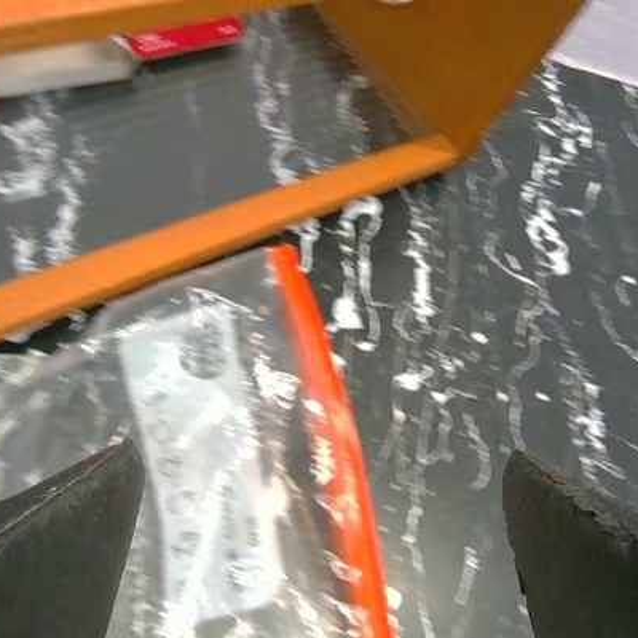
the strip distance from lens - 25.8 centimetres.
